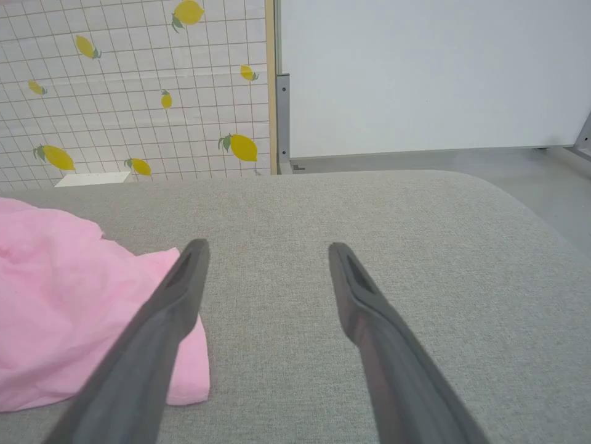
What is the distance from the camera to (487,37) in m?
0.976

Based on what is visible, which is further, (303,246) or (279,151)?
(279,151)

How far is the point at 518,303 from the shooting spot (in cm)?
26.7

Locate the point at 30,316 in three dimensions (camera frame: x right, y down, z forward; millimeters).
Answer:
(-190, 69, 191)

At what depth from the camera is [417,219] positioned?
1.166 feet

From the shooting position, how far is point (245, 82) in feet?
2.607

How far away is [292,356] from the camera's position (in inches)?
8.40

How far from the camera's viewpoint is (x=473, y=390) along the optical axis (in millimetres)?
207

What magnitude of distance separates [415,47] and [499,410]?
1.034 m

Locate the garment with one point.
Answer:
(16, 308)

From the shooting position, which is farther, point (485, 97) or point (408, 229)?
point (485, 97)

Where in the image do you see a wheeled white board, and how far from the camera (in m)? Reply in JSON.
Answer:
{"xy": [448, 74], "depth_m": 1.027}

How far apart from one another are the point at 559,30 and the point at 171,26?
1166mm

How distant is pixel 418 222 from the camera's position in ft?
1.153

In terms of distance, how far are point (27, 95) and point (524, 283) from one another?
1.119 metres

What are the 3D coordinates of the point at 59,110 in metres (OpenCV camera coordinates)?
(-0.670, -0.318, 0.769)

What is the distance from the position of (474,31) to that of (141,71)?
98.5 cm

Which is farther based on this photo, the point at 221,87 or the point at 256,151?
the point at 256,151

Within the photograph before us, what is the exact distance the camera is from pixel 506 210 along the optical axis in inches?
15.24
